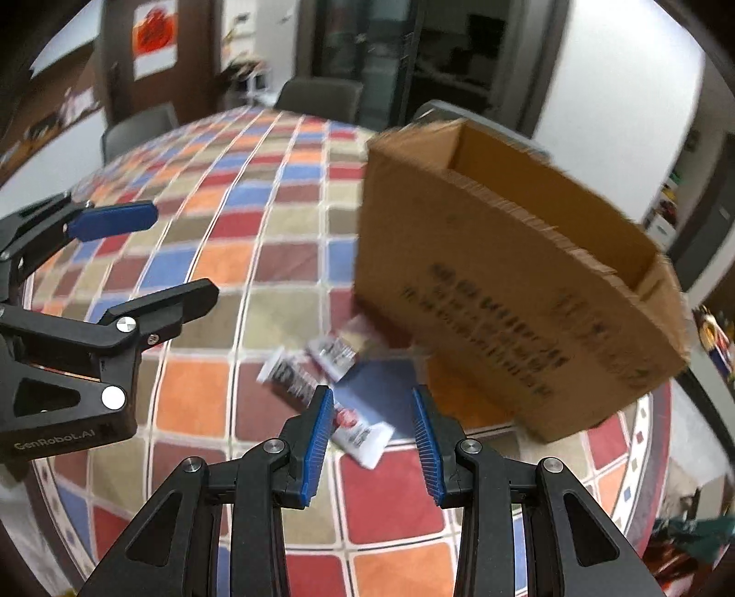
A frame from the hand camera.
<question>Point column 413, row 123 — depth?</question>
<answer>0.594 meters</answer>
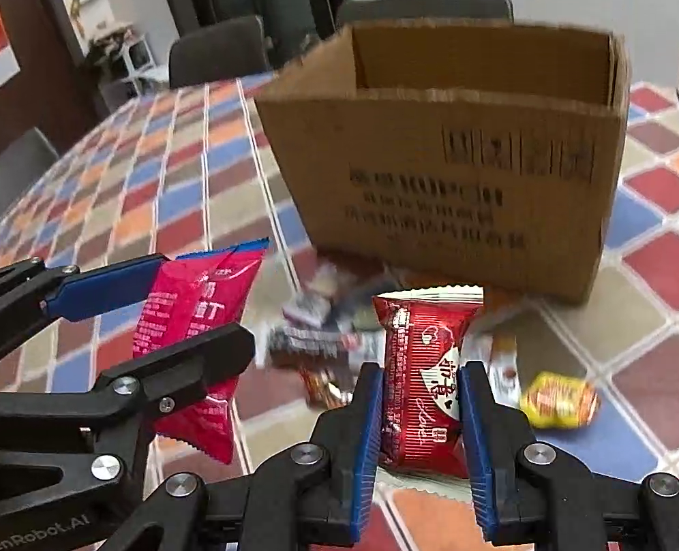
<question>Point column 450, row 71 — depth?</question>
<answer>0.319 meters</answer>
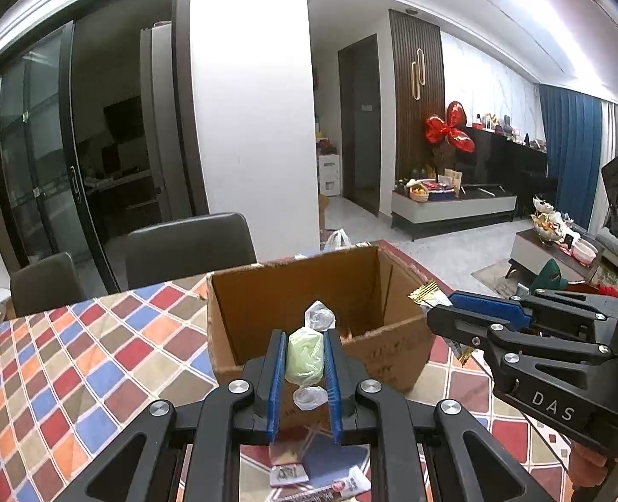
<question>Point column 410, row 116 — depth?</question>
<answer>2.157 meters</answer>
